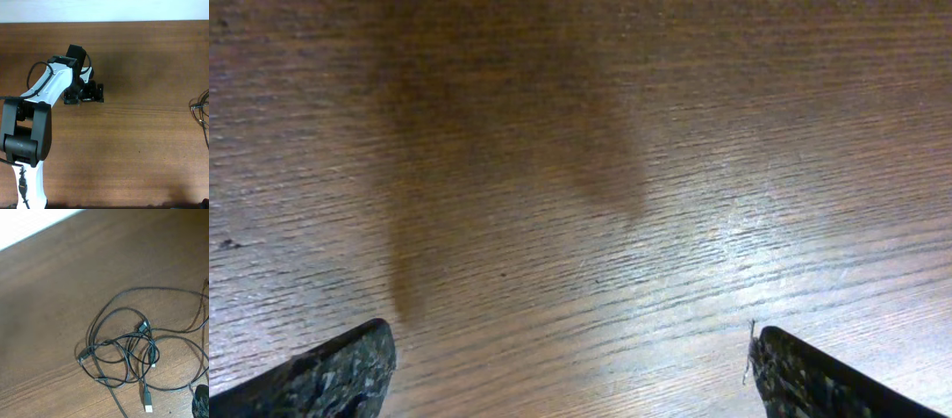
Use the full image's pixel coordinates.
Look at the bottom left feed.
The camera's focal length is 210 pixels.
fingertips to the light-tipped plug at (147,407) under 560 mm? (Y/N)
Y.

